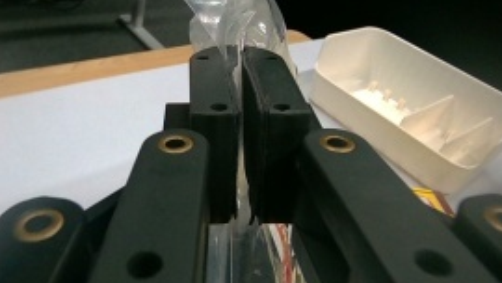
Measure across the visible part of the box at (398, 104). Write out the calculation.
Actual size ≈ 23.0 cm
Opposite edges: (317, 61), (494, 155)
Size in the image = √((494 − 317)² + (155 − 61)²) = 200 px
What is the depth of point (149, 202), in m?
0.06
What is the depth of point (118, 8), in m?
2.33
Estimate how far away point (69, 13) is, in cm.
215.3
